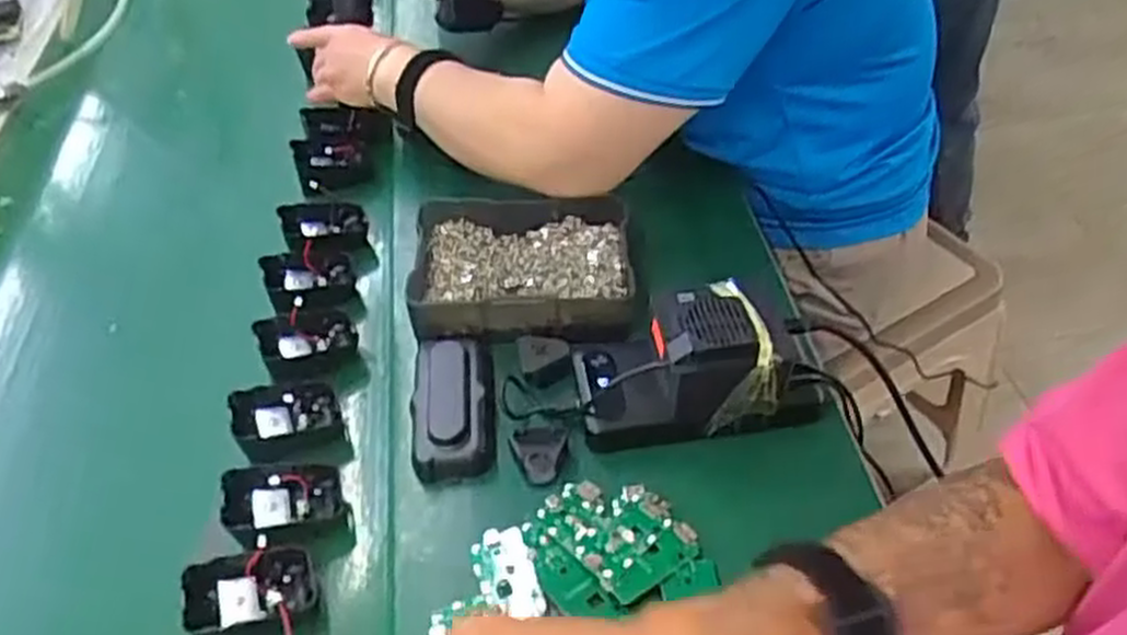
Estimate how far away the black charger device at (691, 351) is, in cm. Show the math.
Edge pixels: (575, 379), (797, 345)
Actual size ~ 14.3 cm
Size in the image = sqrt((797 - 575)**2 + (379 - 345)**2) = 225 px
Focal length ~ 860 px
Depth = focal length * actual size / size in the image = 860 * 14.3 / 225 = 54.7 cm
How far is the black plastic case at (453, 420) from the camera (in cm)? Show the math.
Edge pixels: (453, 339), (453, 480)
Actual size ~ 9.4 cm
Size in the image = 480 - 339 = 141 px
Depth = focal length * actual size / size in the image = 860 * 9.4 / 141 = 57.3 cm
